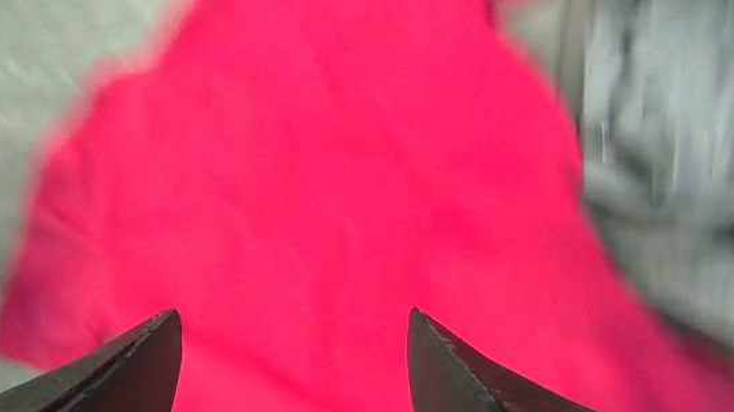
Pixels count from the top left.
- How far must the end effector move forward until its tips are level with the bright pinkish-red cloth t-shirt near (337, 157)? Reply in plain English.
- 24.2 cm or so.
- Give me the side offset to the bright pinkish-red cloth t-shirt near (337, 157), measured from the fingertips. Reply in plain English.
- Probably 2.4 cm to the right.
